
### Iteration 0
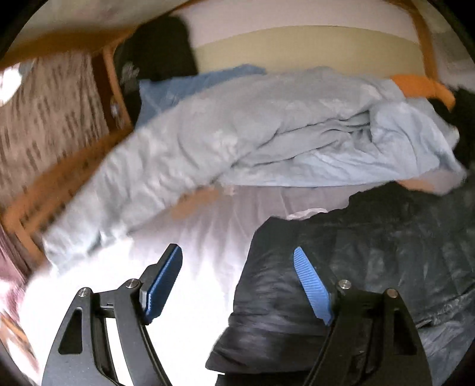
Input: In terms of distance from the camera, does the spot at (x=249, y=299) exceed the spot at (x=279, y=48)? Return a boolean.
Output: false
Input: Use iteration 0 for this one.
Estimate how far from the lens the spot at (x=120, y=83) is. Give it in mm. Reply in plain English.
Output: The range from the camera to the spot at (x=120, y=83) is 743 millimeters.
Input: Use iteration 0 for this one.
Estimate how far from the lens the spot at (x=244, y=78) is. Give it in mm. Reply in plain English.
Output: Along the camera's viewing axis, the spot at (x=244, y=78) is 567 millimeters out.

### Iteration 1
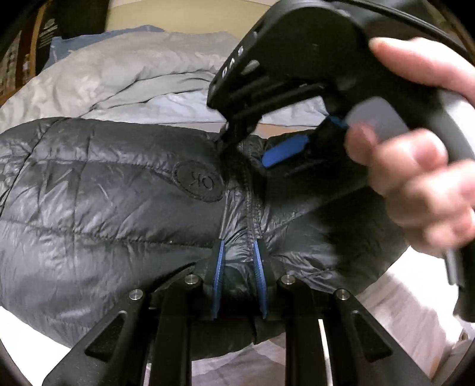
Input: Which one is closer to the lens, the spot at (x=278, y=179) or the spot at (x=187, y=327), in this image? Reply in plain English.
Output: Between the spot at (x=187, y=327) and the spot at (x=278, y=179), the nearer to the camera turns out to be the spot at (x=187, y=327).
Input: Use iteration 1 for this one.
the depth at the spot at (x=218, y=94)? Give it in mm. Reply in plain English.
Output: The spot at (x=218, y=94) appears at a camera distance of 85 millimeters.
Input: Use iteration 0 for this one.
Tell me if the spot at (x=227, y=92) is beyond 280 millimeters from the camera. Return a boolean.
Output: true
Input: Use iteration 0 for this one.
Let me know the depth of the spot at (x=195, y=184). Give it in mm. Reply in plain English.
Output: Relative to the camera, the spot at (x=195, y=184) sits at a depth of 491 millimeters.
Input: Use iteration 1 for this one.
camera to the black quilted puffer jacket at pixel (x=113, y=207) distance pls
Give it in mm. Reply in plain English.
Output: Measured from the camera, the black quilted puffer jacket at pixel (x=113, y=207) is 84 millimeters away.
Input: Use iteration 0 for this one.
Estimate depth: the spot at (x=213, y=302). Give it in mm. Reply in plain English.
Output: The distance from the camera to the spot at (x=213, y=302) comes out to 225 millimeters.
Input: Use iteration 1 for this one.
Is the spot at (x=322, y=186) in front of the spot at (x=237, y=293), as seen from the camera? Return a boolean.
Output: false
